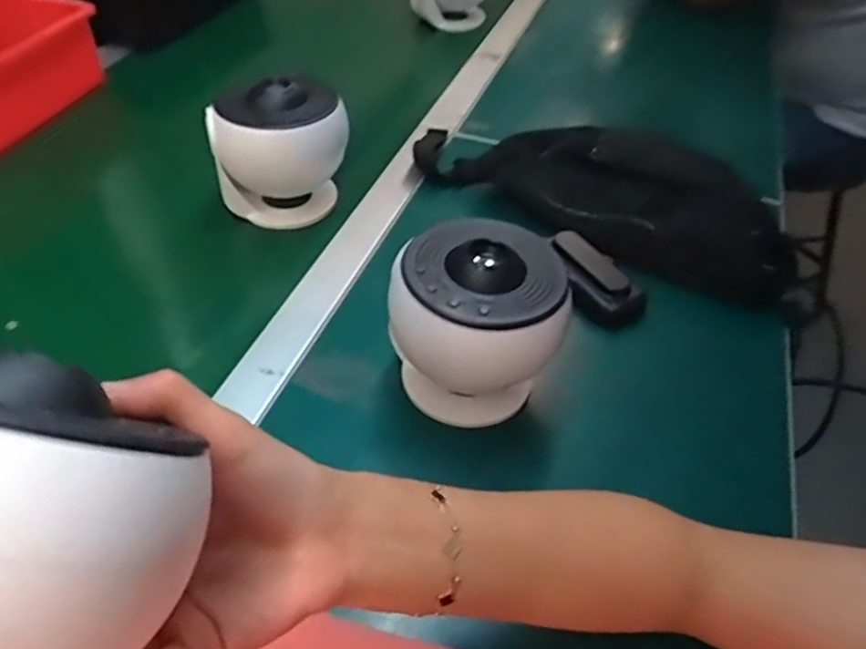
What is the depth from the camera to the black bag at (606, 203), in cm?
63.8
